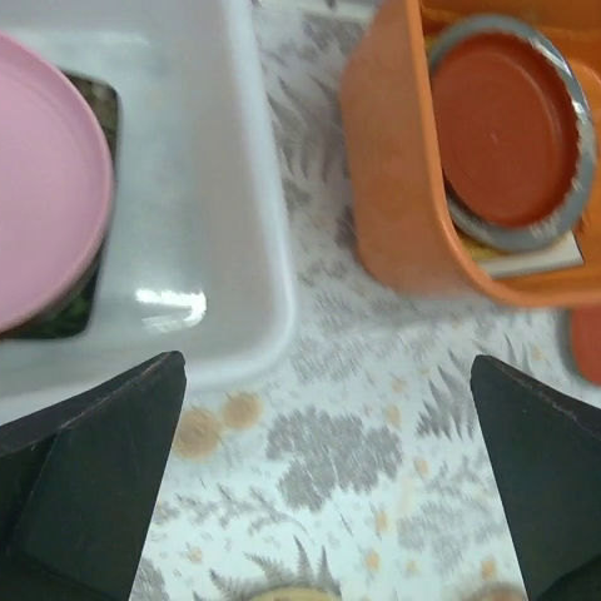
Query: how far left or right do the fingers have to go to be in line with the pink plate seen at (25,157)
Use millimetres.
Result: 195 left
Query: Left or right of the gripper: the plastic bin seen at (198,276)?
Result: left
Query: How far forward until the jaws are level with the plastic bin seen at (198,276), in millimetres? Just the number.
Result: 187
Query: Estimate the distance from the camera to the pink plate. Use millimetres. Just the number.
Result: 310
